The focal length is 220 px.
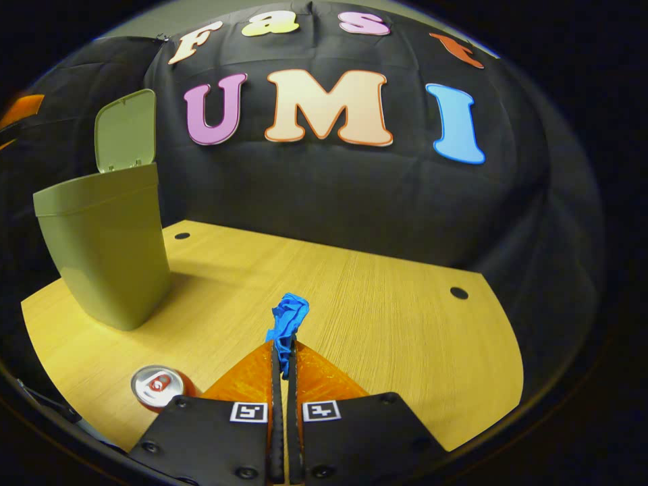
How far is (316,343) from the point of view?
30.2cm

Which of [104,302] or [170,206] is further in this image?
[170,206]

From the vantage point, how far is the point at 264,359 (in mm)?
104

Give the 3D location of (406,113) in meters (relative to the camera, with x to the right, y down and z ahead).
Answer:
(0.251, -0.405, 0.470)

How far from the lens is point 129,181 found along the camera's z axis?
0.21 metres

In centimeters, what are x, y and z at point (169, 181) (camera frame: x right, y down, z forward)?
(-60.4, -29.5, 66.6)

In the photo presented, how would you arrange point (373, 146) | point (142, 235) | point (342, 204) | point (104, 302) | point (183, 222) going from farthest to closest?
1. point (183, 222)
2. point (342, 204)
3. point (373, 146)
4. point (142, 235)
5. point (104, 302)

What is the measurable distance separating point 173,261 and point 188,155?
1.535 ft

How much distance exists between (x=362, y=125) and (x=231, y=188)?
465 millimetres

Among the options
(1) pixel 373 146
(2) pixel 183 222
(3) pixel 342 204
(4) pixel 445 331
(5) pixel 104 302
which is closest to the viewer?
(5) pixel 104 302

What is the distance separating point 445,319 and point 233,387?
1.439 feet

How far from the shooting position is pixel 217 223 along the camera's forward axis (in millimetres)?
705

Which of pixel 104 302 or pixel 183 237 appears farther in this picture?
pixel 183 237

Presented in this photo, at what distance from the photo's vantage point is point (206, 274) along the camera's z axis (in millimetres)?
425

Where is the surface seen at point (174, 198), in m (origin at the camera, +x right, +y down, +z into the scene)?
(-0.592, -0.216, 0.696)

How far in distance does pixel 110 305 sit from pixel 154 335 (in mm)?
96

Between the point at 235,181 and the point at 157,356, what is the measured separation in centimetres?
59.9

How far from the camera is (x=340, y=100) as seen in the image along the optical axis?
1.579 feet

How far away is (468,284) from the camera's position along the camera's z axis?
518mm

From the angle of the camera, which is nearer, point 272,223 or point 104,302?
point 104,302

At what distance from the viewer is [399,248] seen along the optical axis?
2.061 ft

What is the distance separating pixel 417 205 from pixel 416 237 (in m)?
0.11

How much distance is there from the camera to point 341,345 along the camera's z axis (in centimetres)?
30.1
